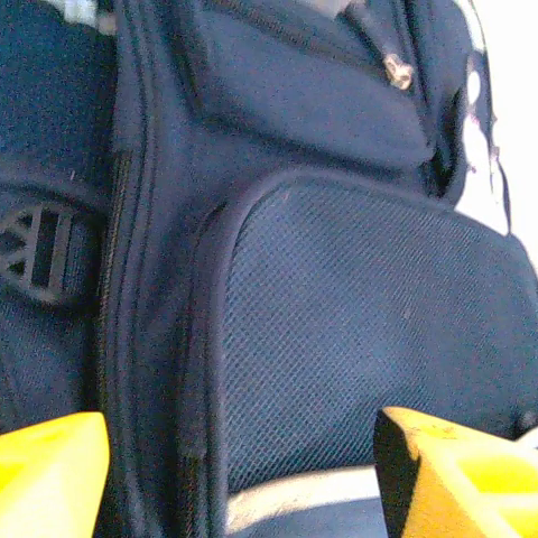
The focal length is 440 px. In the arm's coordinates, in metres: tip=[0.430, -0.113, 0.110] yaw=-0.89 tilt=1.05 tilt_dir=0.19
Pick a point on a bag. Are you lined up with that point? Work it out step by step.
Bag: at (314, 268)
Spot straight below the gripper: (171, 439)
Error right in the picture ≈ 0.033 m
Error up in the picture ≈ 0.049 m
Picture right, in the arm's axes = (cos(yaw), sin(yaw)) = (cos(-0.89), sin(-0.89)) = (0.629, -0.777)
Picture up, in the arm's axes = (-sin(yaw), cos(yaw)) = (0.777, 0.629)
Move = error right × picture right + error up × picture up = 0.033 × (0.629, -0.777) + 0.049 × (0.777, 0.629) = (0.059, 0.005) m
New position = tip + move = (0.430, -0.113) + (0.059, 0.005) = (0.489, -0.108) m
Length of the move = √(0.059² + 0.005²) = 0.059 m
Lined up (within 0.02 m)? 0.059 ≥ 0.02, so no
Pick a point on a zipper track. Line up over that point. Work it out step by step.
Zipper track: at (259, 17)
Spot straight below the gripper: (171, 439)
Error right in the picture ≈ 0.009 m
Error up in the picture ≈ 0.135 m
Picture right, in the arm's axes = (cos(yaw), sin(yaw)) = (cos(-0.89), sin(-0.89)) = (0.629, -0.777)
Picture up, in the arm's axes = (-sin(yaw), cos(yaw)) = (0.777, 0.629)
Move = error right × picture right + error up × picture up = 0.009 × (0.629, -0.777) + 0.135 × (0.777, 0.629) = (0.111, 0.078) m
New position = tip + move = (0.430, -0.113) + (0.111, 0.078) = (0.541, -0.035) m
Length of the move = √(0.111² + 0.078²) = 0.136 m
Lined up to begin with (within 0.02 m)? 0.136 ≥ 0.02, so no
